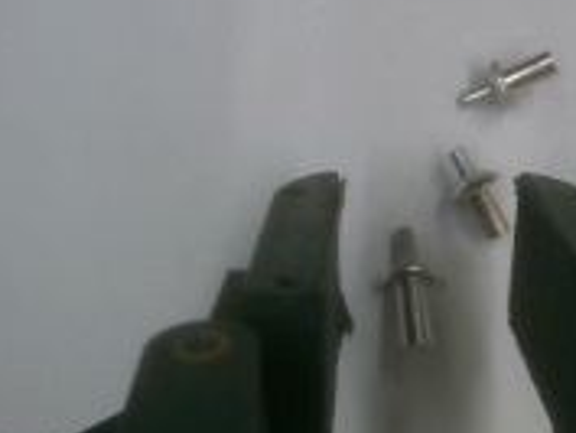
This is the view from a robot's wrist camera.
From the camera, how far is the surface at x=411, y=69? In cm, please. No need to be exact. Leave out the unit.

13

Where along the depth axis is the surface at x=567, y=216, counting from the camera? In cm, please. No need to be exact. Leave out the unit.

8

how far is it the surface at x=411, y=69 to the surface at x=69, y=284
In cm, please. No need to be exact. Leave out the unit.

7

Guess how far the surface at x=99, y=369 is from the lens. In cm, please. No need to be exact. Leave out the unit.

12

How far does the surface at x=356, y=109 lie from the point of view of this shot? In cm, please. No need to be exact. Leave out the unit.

13

